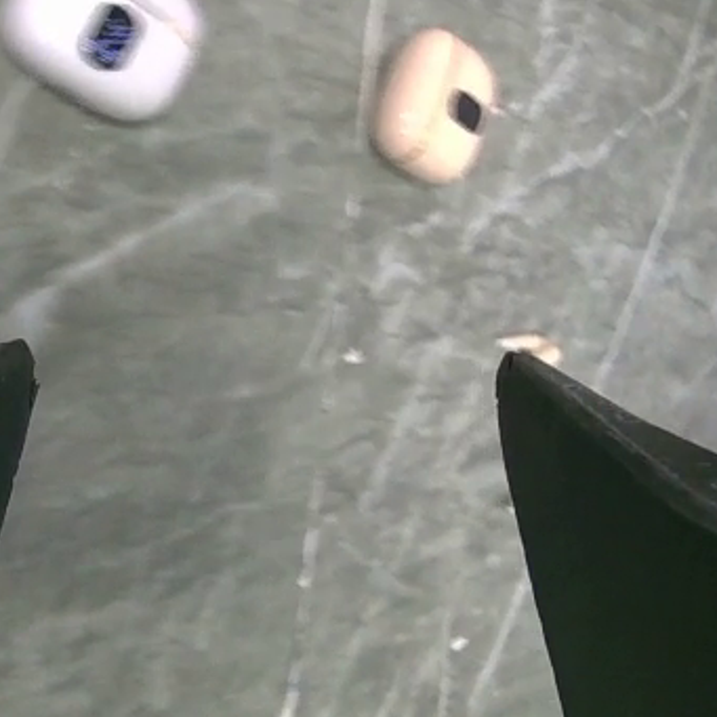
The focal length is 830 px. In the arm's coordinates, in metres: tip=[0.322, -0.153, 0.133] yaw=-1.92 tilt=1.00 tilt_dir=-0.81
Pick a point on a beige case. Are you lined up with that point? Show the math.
Beige case: pixel (421, 135)
Spot straight below the gripper: (56, 315)
Offset right in the picture ≈ 0.121 m
Offset up in the picture ≈ 0.061 m
Picture right, in the arm's axes = (cos(yaw), sin(yaw)) = (cos(-1.92), sin(-1.92)) = (-0.342, -0.940)
Picture up, in the arm's axes = (-sin(yaw), cos(yaw)) = (0.940, -0.342)
Move = offset right × picture right + offset up × picture up = 0.121 × (-0.342, -0.940) + 0.061 × (0.940, -0.342) = (0.016, -0.135) m
Target = tip + move = (0.322, -0.153) + (0.016, -0.135) = (0.338, -0.288) m
Length of the move = √(0.016² + (-0.135)²) = 0.136 m
Lined up (within 0.02 m)? 0.136 ≥ 0.02, so no
